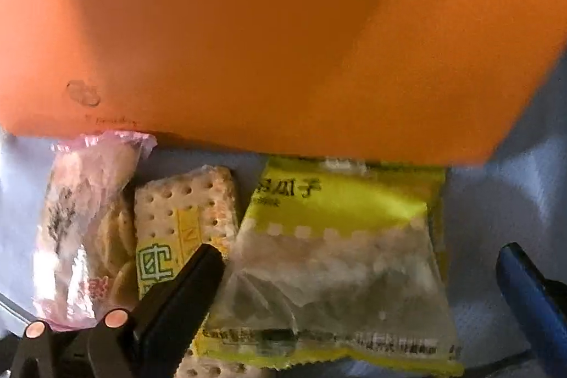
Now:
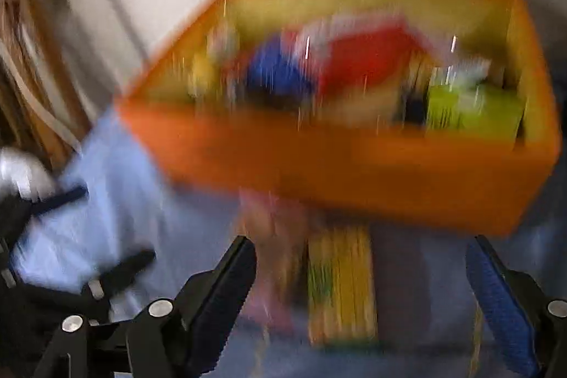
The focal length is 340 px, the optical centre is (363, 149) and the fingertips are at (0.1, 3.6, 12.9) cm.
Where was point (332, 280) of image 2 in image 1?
[171, 266]
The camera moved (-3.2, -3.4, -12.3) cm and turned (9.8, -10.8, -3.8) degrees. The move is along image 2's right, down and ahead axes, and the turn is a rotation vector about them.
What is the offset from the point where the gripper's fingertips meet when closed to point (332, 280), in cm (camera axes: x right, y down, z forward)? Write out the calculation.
Match in image 1: (171, 266)
Lens distortion: too large to triangulate
Estimated depth ≈ 24.4 cm
Right of the camera ≈ -2.3 cm
Down from the camera ≈ 9.9 cm
Offset = (right, down, depth) − fingertips = (-2.3, 9.9, 24.4) − (0.1, 3.6, 12.9) = (-2.4, 6.3, 11.5) cm
If I closed now, would that point be between the fingertips? no
